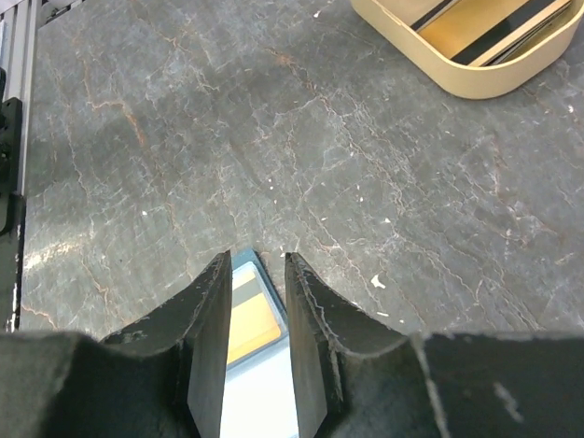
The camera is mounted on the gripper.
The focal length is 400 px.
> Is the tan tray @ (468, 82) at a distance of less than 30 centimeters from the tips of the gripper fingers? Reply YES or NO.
YES
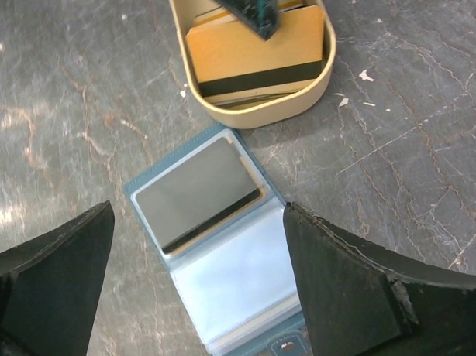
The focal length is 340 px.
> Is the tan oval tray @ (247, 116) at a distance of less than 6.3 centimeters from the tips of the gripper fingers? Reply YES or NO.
NO
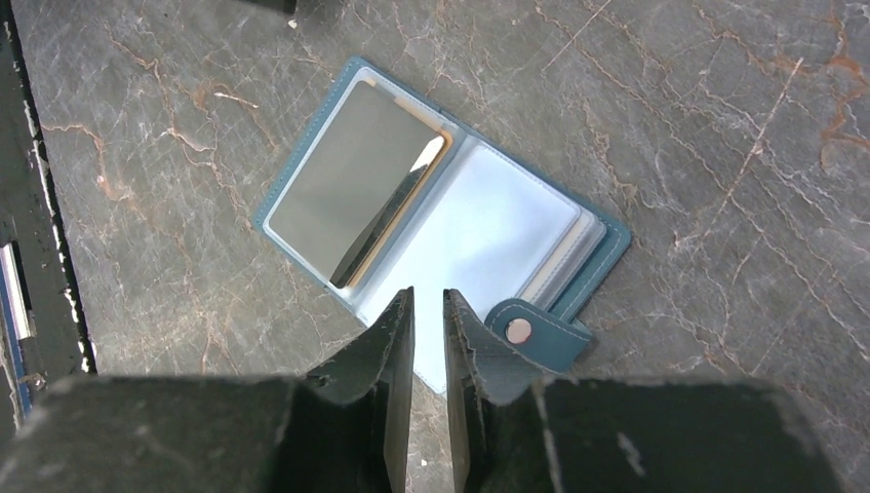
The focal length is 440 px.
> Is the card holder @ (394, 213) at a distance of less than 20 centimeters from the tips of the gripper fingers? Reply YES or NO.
YES
